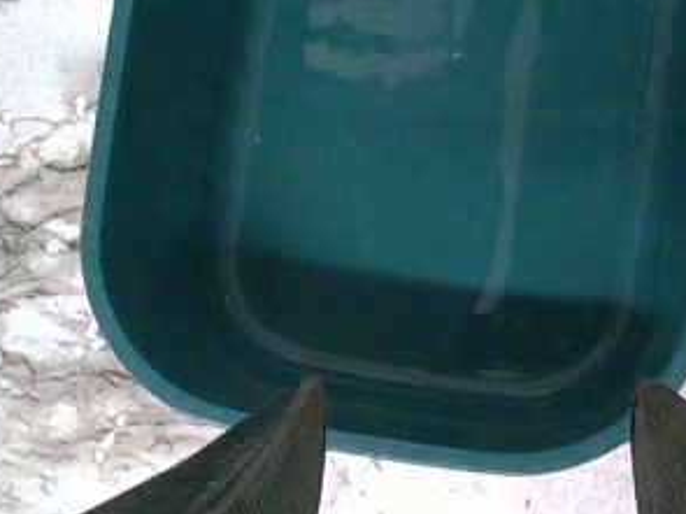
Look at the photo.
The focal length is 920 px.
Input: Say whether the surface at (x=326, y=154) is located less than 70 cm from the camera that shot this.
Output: Yes
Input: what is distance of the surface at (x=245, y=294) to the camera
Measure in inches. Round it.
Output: 12 in
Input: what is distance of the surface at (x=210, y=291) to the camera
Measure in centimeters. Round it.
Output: 30 cm
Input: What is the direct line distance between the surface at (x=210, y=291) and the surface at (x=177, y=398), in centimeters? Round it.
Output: 6 cm
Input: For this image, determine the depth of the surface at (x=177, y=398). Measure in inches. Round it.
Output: 9 in
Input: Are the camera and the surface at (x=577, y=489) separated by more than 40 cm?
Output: No
